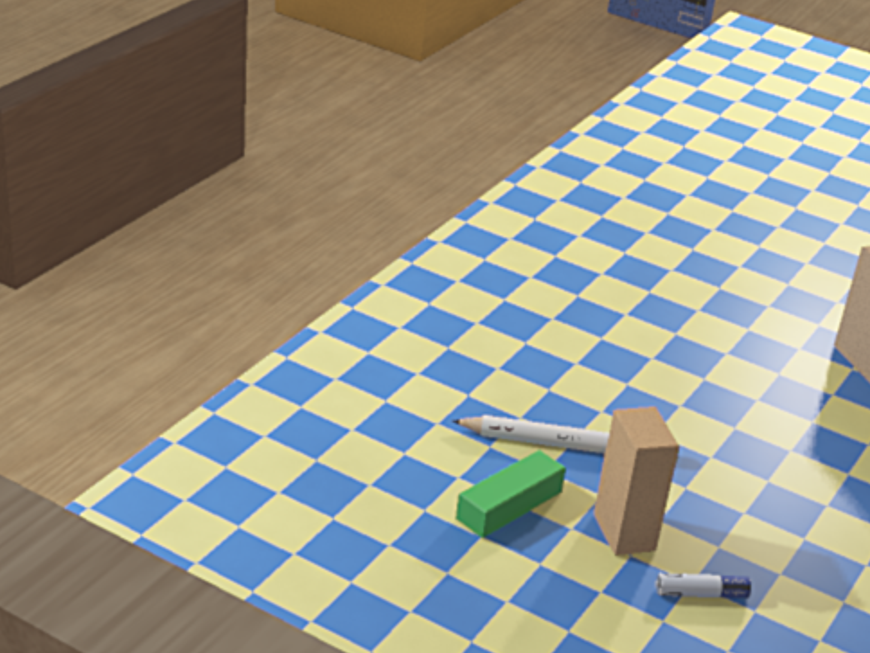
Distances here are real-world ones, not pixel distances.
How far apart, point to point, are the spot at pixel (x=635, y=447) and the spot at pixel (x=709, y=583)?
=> 8 cm
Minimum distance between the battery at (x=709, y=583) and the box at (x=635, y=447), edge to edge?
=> 2 cm
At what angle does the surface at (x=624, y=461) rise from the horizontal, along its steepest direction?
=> 89°
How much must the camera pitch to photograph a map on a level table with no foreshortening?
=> 57°
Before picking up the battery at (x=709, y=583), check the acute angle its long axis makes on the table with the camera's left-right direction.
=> 3°
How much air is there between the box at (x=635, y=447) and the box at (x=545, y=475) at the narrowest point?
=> 2 cm
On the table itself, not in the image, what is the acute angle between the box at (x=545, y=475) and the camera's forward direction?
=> 43°
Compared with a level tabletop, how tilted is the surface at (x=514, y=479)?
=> 0°
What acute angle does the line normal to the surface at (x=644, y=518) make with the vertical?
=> 90°
